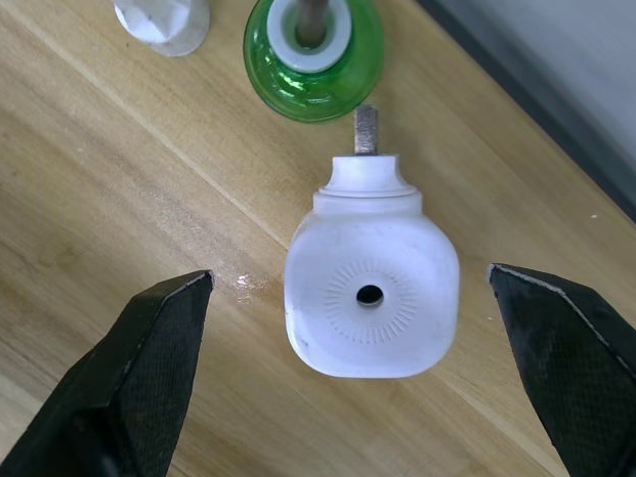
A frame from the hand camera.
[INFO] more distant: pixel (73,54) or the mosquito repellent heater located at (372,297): Pixel (73,54).
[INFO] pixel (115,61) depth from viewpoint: 139 mm.
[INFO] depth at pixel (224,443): 169 mm.
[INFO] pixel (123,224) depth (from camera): 152 mm.
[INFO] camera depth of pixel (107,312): 159 mm.
